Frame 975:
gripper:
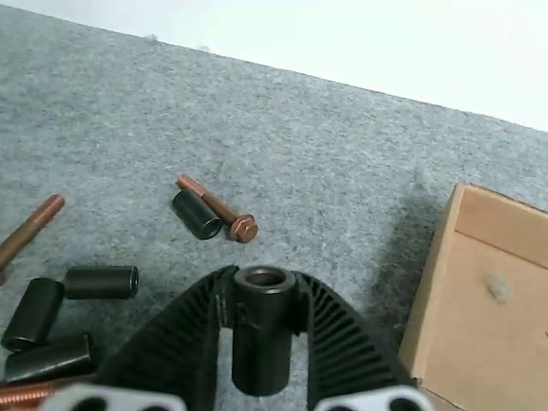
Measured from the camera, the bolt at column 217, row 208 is 25 centimeters away.
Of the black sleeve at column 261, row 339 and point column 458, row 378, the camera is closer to the black sleeve at column 261, row 339.
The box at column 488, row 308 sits 24 centimeters from the camera.
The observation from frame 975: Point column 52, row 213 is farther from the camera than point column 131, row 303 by 3 centimeters.
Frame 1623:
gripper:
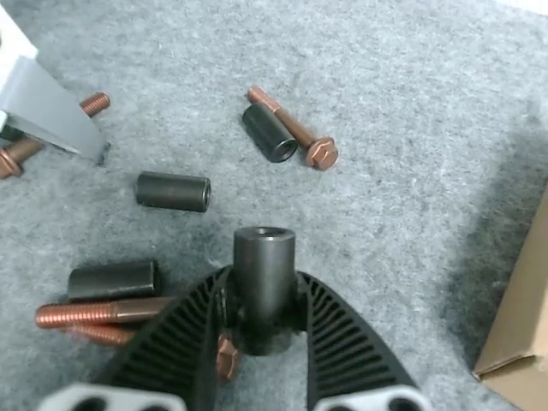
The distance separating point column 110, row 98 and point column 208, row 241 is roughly 12 centimeters.
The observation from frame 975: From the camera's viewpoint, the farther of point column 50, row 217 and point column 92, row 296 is point column 50, row 217.
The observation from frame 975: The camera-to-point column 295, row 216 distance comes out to 27 centimeters.
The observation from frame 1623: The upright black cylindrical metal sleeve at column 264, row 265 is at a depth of 11 centimeters.
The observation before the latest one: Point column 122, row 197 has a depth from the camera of 26 centimeters.
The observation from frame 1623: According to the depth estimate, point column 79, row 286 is 15 centimeters from the camera.
